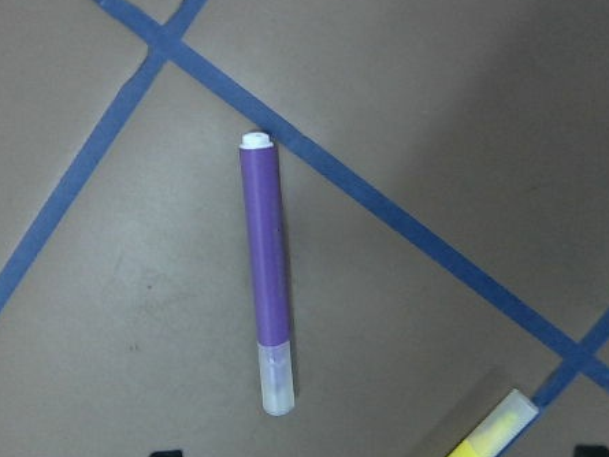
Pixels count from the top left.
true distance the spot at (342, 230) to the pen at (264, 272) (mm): 41
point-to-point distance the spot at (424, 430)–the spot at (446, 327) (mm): 56
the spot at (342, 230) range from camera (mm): 297
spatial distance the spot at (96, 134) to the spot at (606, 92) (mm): 230
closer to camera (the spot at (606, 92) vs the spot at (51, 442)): spot at (606, 92)
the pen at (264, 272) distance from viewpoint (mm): 293
